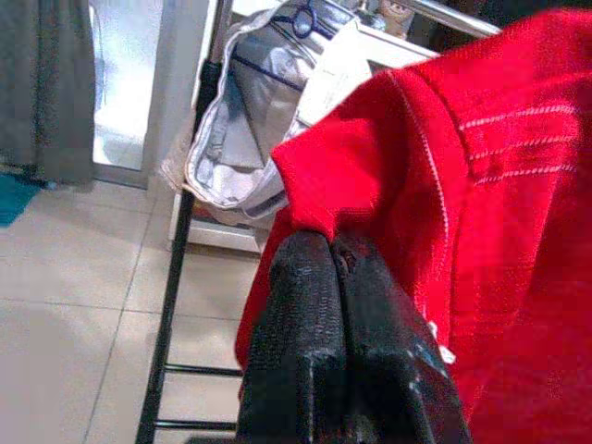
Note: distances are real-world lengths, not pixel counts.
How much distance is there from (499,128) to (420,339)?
0.193ft

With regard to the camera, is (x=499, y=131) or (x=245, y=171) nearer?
(x=499, y=131)

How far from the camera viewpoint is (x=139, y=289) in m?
1.101

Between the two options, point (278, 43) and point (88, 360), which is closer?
point (278, 43)

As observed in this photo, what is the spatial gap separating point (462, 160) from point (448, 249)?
0.022 metres

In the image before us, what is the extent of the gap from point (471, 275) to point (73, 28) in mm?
1372

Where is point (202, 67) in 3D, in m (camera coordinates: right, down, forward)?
(-0.143, -0.226, 0.536)

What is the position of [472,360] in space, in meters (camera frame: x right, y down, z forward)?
(0.052, 0.042, 0.112)

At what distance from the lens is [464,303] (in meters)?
0.104

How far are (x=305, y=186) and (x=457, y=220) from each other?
3.9 cm

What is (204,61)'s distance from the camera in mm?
536

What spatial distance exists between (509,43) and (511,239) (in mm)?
48

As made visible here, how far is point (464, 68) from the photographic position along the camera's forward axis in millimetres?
86

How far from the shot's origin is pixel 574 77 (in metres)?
0.087

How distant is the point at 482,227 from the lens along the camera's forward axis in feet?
0.317

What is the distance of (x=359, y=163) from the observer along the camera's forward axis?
0.096 m

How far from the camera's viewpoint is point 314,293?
65mm

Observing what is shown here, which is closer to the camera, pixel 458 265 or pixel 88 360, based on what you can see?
pixel 458 265

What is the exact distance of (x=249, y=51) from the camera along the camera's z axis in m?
0.595

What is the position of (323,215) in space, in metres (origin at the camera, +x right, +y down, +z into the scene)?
(0.005, -0.002, 0.087)

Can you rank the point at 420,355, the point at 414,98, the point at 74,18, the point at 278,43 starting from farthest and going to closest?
the point at 74,18 → the point at 278,43 → the point at 414,98 → the point at 420,355

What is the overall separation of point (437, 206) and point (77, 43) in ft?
4.516

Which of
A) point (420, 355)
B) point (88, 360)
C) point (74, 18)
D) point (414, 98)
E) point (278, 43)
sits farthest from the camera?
point (74, 18)
